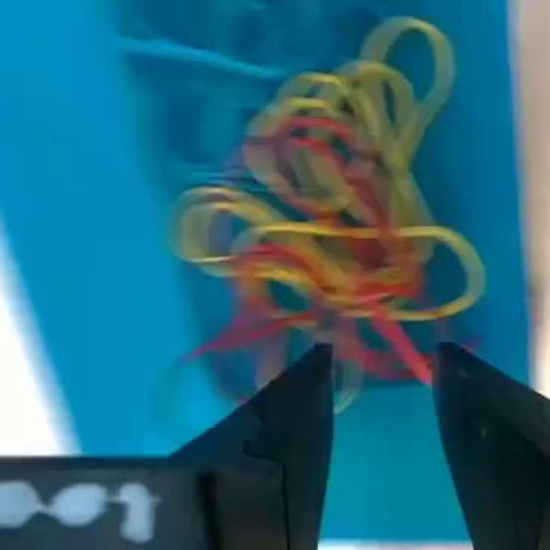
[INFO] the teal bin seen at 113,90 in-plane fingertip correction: 8.7 centimetres left and 5.9 centimetres up
